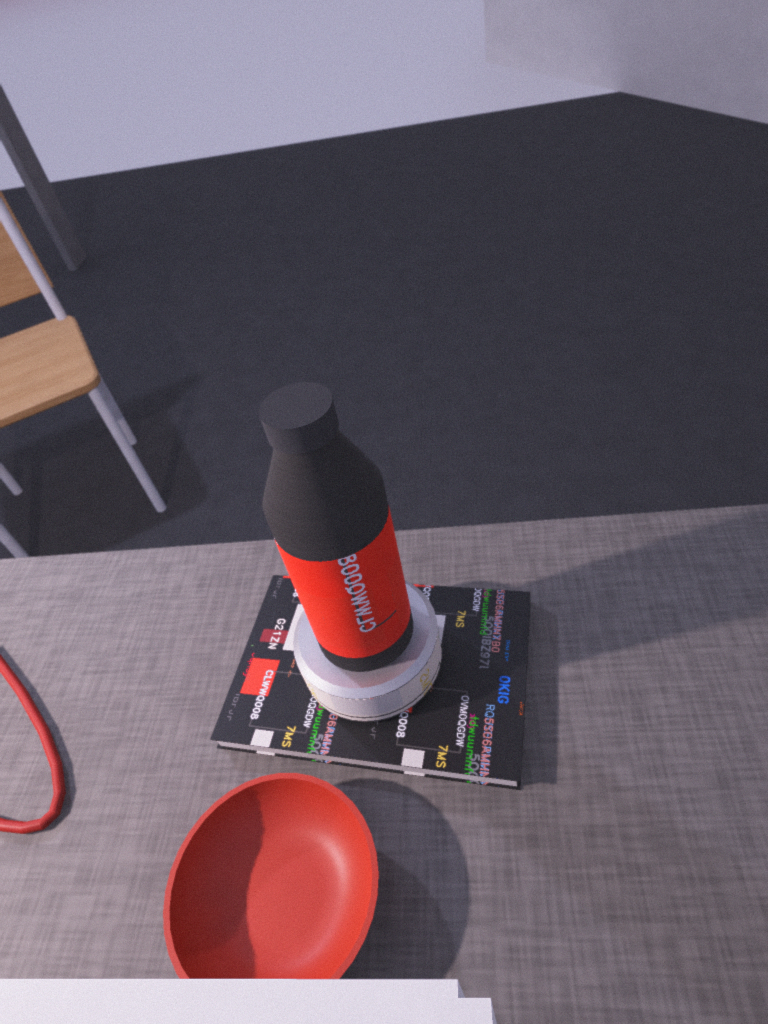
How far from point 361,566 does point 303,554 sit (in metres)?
0.027

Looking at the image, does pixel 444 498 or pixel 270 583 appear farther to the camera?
pixel 444 498

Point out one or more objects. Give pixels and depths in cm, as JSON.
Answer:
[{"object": "book", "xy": [415, 740], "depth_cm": 36.0}]

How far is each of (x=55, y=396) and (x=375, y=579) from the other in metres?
1.493

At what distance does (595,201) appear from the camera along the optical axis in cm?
285.9

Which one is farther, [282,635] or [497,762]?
[282,635]

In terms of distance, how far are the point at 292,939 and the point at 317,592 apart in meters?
0.167

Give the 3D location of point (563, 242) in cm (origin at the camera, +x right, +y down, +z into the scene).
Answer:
(73.1, -109.8, 264.4)

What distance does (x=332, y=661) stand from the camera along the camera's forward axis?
358mm

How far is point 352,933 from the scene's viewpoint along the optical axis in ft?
0.980

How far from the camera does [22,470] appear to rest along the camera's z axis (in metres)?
2.135

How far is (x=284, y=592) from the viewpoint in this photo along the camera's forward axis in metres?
0.446

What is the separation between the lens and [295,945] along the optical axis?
309 millimetres

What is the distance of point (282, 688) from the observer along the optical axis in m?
0.395

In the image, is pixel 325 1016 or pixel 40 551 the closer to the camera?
pixel 325 1016

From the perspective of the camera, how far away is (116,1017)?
0.506 feet

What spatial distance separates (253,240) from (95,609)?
3.031 m

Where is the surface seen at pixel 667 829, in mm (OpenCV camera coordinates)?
(141, 157, 322)
